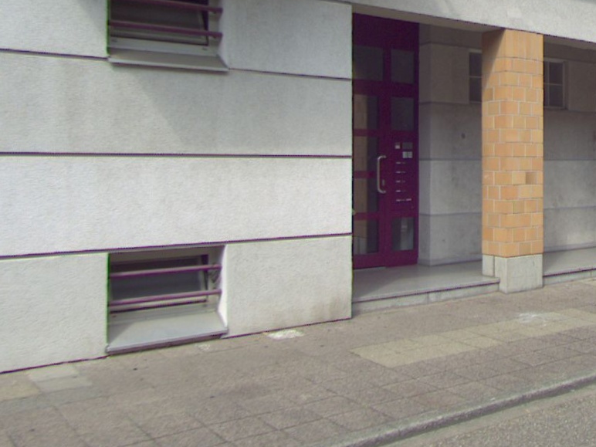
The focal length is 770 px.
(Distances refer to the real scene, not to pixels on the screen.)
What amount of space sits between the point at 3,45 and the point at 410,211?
5.10 metres

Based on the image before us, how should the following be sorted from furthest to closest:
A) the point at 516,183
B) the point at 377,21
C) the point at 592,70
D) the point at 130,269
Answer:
the point at 592,70
the point at 377,21
the point at 516,183
the point at 130,269

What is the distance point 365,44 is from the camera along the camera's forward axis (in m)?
8.89

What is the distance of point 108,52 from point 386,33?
3.93m

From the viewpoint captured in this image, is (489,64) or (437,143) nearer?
(489,64)

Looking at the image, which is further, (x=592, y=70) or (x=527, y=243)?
(x=592, y=70)

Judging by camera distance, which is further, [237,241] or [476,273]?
[476,273]

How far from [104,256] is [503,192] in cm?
418

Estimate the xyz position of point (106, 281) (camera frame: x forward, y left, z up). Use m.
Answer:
(6.29, 1.41, -0.41)

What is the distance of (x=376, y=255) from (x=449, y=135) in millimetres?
1708

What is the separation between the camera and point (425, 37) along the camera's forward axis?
9.18 metres

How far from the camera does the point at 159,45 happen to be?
635cm

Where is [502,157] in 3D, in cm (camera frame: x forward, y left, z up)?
(813, -223, 67)

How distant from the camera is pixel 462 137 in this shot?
9439 mm

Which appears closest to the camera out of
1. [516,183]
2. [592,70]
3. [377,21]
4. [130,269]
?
[130,269]

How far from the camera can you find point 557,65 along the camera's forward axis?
10.3 m

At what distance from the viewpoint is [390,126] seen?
9.13m

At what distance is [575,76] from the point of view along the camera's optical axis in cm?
1038

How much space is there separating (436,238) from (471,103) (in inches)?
67.7

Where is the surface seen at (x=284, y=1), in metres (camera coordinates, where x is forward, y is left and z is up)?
(6.65, 0.12, 1.84)

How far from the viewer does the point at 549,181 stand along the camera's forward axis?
10260 millimetres

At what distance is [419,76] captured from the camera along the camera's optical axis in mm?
9313

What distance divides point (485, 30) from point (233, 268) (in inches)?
154
